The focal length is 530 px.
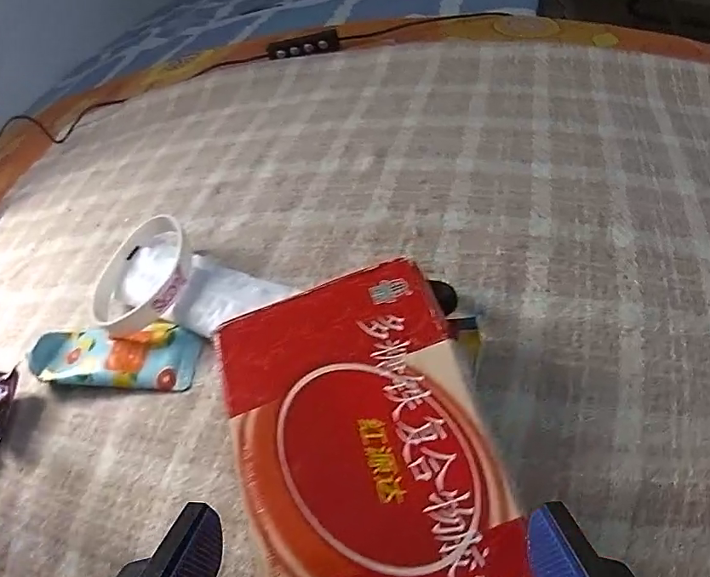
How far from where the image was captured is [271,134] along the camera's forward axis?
1.143 ft

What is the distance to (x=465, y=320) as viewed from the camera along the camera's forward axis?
17.3 cm

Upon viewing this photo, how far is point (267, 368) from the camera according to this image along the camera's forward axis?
0.558 ft

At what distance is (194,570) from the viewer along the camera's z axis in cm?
8.9

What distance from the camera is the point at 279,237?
26.6 centimetres

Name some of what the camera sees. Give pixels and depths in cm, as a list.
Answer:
- red box (376, 478): 13.8 cm

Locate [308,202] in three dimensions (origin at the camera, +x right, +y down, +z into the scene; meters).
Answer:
(-0.025, -0.047, 0.282)

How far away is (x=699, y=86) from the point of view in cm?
29.2

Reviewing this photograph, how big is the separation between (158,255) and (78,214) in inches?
6.00

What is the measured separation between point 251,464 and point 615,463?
118 millimetres

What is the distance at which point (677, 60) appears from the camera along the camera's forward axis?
0.304m

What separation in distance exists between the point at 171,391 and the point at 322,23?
21.57 inches

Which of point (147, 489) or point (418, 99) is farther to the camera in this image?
point (418, 99)

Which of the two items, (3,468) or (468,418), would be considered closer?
(468,418)

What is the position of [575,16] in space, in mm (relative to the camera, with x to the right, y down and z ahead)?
(570, -753, 1183)

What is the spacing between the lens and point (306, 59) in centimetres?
41.6

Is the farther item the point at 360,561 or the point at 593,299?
the point at 593,299

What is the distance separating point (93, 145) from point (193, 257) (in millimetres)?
284
